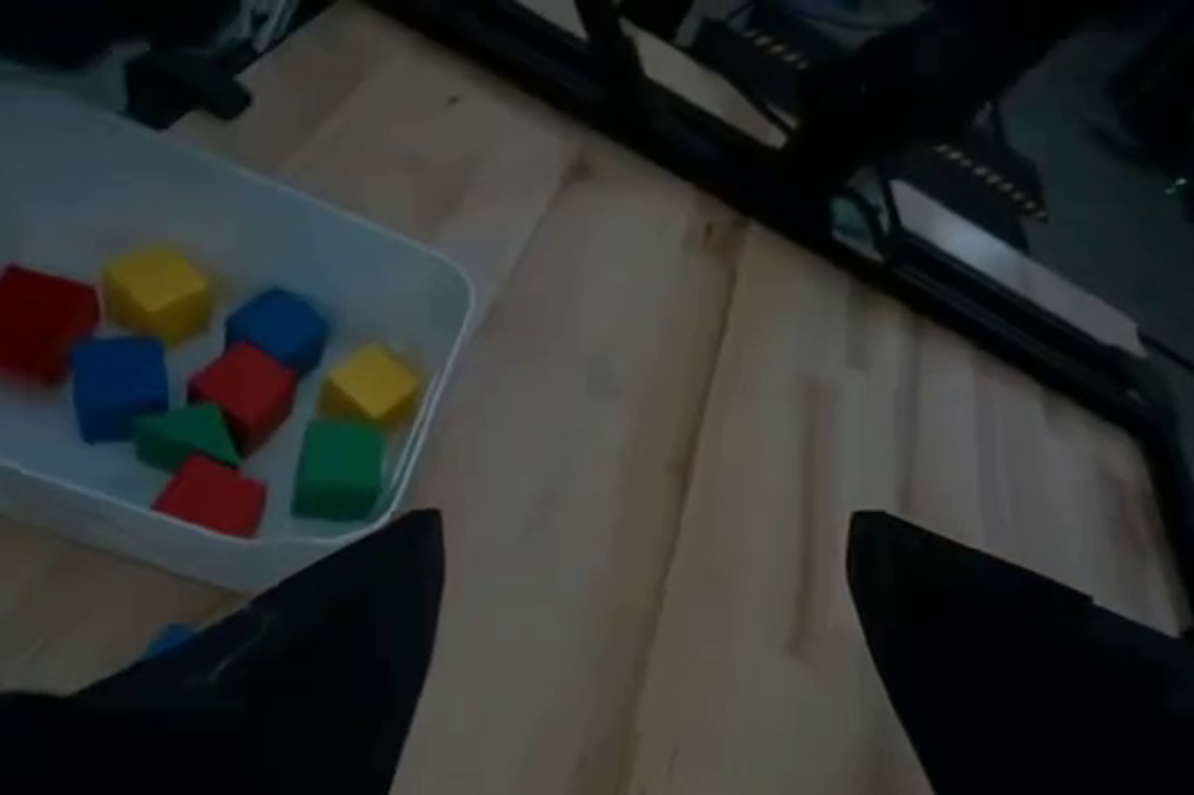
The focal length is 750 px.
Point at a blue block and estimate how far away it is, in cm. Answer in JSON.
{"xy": [121, 376], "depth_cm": 28.9}
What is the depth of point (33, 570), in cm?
26.6
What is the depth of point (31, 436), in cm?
28.9
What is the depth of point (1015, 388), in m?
0.592
